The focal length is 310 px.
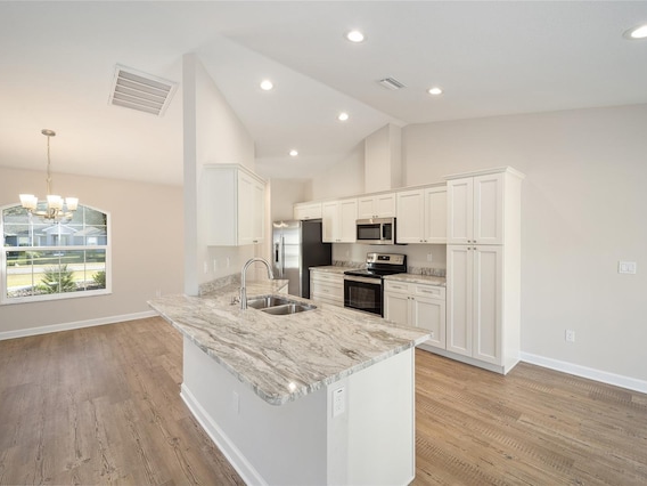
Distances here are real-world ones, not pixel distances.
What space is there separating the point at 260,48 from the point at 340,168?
3369mm

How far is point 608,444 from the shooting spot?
7.23ft

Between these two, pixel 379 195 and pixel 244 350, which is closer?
pixel 244 350

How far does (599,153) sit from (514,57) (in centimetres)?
164

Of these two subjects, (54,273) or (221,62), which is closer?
(221,62)

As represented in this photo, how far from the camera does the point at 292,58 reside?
293cm

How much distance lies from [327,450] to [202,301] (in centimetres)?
174

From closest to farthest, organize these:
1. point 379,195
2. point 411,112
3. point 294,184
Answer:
1. point 411,112
2. point 379,195
3. point 294,184

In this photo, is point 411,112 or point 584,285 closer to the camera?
point 584,285

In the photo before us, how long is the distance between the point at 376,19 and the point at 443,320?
317cm

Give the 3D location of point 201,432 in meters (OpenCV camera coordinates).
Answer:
(-0.95, 1.48, 2.49)

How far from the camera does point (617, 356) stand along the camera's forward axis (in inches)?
121

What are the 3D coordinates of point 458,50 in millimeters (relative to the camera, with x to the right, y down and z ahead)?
(1064, -1508, 2430)

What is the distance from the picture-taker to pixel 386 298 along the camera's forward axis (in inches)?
173

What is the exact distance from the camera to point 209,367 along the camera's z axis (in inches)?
97.3

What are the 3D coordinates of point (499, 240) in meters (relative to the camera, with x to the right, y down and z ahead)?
(1.89, -0.03, 3.31)

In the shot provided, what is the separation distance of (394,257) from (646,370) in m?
3.00

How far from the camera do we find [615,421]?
2.47 meters

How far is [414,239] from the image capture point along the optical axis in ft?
14.3

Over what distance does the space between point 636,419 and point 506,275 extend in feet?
4.94

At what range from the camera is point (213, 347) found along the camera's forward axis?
1.67 metres

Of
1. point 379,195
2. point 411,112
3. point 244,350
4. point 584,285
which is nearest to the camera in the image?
point 244,350

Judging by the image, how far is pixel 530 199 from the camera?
3586 mm
